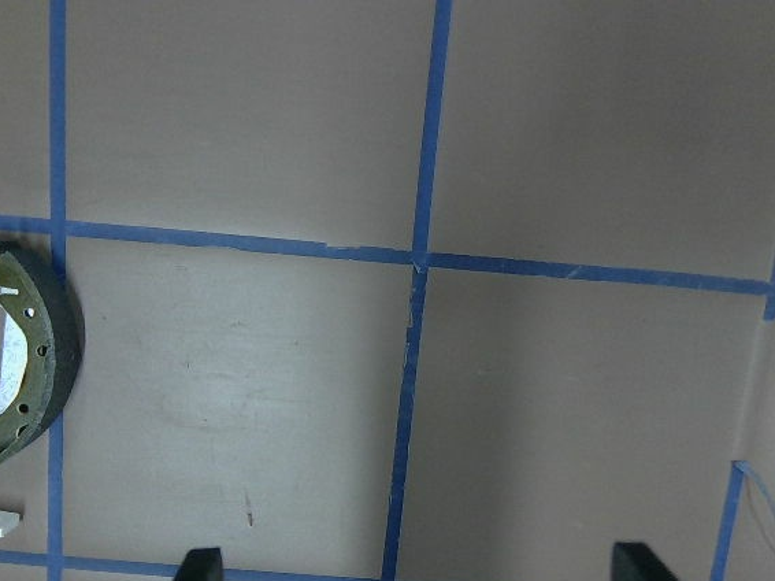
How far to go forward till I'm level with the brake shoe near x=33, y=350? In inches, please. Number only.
10.0
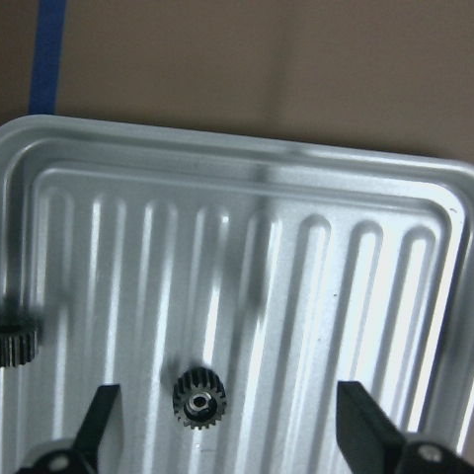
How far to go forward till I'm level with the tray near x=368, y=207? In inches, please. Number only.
1.1
